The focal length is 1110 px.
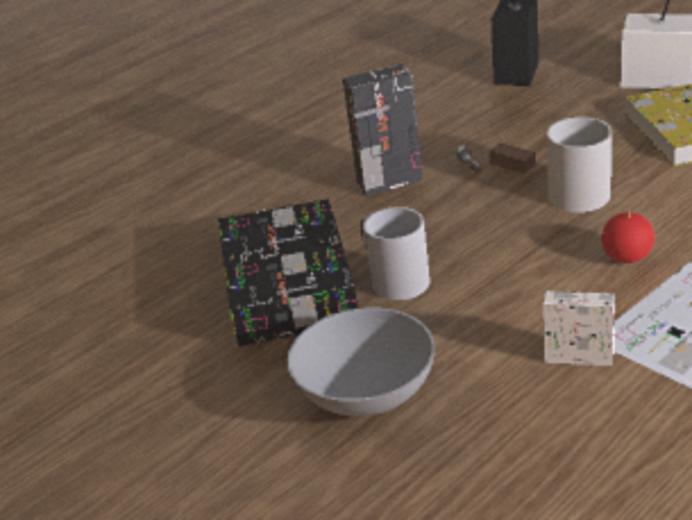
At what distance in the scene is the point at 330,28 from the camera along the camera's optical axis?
2218 millimetres

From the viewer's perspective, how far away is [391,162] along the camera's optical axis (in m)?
1.652

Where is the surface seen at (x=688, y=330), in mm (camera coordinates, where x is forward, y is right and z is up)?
(1312, 414, -84)

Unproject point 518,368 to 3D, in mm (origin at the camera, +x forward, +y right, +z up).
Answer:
(1294, 203, -128)

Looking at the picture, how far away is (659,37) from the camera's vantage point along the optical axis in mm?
1795

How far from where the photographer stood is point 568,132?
62.48 inches

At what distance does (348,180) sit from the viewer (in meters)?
1.714

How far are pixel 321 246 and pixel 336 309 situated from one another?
10.9cm

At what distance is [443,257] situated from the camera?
1508 mm

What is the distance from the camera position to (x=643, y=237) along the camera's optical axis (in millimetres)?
1405

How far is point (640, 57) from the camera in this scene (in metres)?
1.824

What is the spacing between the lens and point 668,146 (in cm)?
164.6

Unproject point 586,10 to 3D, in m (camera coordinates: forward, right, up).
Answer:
(2.151, 0.464, 0.479)
